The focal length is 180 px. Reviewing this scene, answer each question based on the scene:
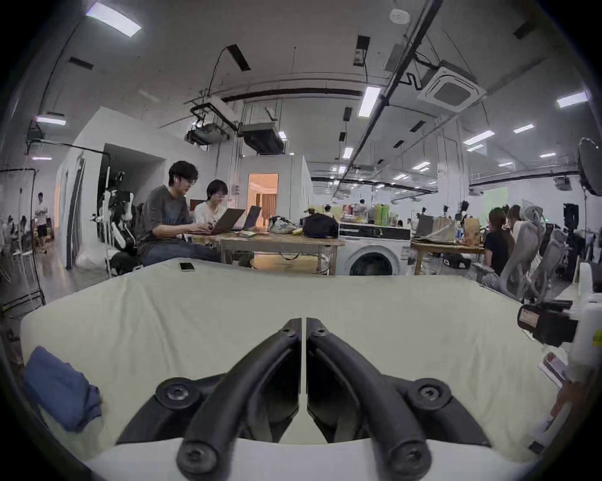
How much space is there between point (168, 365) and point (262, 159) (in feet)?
21.78

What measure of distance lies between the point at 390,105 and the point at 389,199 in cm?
443.1

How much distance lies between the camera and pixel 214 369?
26.6 centimetres

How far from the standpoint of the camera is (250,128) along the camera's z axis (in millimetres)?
4456

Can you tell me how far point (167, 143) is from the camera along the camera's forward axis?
11.200 ft

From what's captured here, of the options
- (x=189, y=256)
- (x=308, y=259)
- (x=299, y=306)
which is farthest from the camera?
(x=308, y=259)

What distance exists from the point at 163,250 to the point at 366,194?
8.33 metres

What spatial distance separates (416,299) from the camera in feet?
2.04

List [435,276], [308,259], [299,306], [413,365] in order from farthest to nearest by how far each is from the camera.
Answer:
1. [308,259]
2. [435,276]
3. [299,306]
4. [413,365]

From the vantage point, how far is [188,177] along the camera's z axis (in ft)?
3.65

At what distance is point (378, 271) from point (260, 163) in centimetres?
591.1

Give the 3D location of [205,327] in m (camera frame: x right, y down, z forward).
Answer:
(-0.254, 0.230, 0.397)

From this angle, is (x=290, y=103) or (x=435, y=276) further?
(x=290, y=103)

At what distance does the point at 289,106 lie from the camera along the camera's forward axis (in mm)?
5353

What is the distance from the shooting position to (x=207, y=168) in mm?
5169

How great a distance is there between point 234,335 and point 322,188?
822.6cm

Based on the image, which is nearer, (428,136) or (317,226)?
(317,226)

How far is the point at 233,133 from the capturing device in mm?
5215

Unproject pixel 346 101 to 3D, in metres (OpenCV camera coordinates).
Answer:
(1.628, -4.988, 4.972)

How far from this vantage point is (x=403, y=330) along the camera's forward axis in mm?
422

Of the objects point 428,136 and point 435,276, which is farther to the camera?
point 428,136

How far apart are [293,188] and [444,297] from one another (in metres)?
5.96

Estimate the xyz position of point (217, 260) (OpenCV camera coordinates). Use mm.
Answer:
(-680, 157, 1342)
